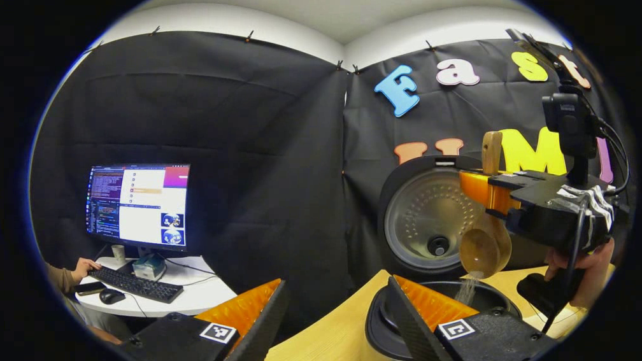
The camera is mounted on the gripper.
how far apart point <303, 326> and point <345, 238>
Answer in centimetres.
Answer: Around 59.7 centimetres
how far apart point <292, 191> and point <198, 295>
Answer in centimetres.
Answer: Around 62.1 centimetres
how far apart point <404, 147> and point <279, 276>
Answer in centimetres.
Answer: Around 89.4 centimetres
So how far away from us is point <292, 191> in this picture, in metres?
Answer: Around 0.892 metres
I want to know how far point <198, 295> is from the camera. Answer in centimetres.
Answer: Around 37.2 centimetres
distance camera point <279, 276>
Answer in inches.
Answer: Around 31.5 inches
